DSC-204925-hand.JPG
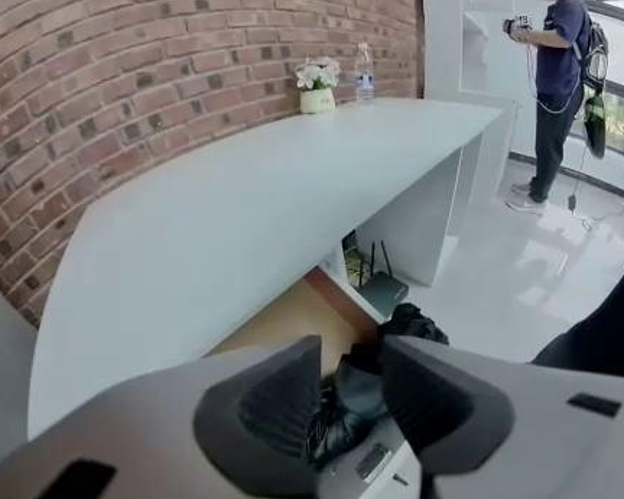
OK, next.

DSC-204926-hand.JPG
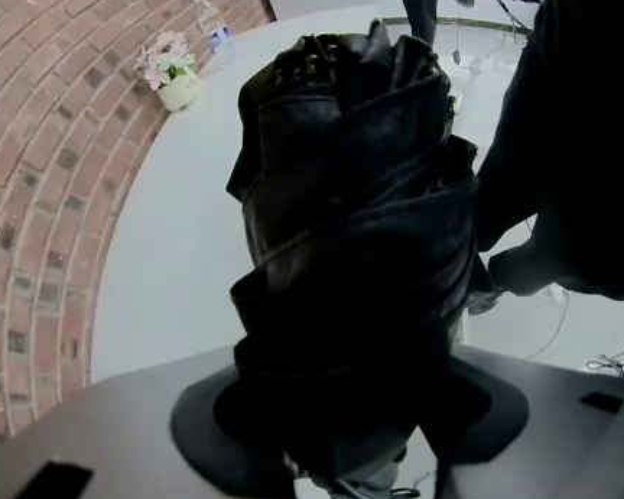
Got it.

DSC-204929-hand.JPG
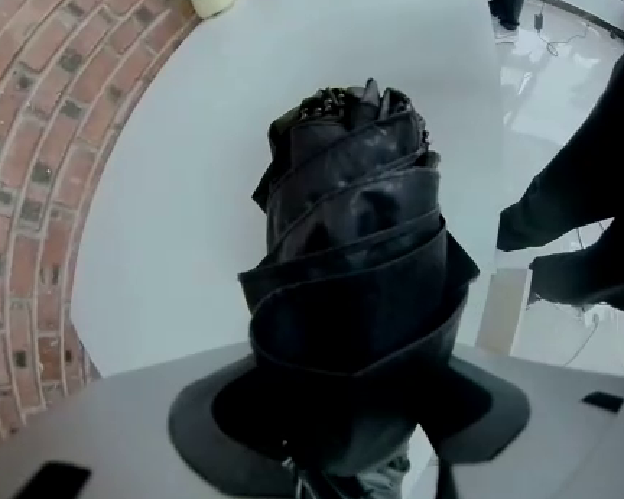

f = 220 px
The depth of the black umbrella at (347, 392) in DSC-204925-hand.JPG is 22 cm.
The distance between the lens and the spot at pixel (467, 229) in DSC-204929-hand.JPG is 12 cm.
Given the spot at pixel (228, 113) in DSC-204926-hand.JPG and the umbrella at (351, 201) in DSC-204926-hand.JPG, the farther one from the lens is the spot at pixel (228, 113) in DSC-204926-hand.JPG.
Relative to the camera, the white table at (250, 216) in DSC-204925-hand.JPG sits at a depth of 22 cm.
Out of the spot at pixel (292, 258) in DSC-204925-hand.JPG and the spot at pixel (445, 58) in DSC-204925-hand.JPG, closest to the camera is the spot at pixel (292, 258) in DSC-204925-hand.JPG.
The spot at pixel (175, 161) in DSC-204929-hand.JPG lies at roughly 25 cm from the camera.
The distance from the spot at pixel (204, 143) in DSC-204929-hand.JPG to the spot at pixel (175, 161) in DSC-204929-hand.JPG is 5 cm.
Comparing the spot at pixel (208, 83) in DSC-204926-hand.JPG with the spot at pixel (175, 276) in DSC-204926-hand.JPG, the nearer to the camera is the spot at pixel (175, 276) in DSC-204926-hand.JPG.
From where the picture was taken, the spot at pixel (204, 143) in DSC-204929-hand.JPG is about 23 cm away.
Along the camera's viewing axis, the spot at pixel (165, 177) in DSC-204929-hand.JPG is 25 cm out.
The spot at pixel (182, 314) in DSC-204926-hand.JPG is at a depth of 31 cm.
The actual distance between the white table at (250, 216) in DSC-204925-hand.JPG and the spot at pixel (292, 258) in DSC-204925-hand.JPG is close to 8 cm.
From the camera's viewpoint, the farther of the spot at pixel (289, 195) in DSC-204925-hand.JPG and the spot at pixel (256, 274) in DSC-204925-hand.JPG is the spot at pixel (289, 195) in DSC-204925-hand.JPG.
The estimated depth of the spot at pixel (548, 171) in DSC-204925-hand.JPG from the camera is 91 cm.
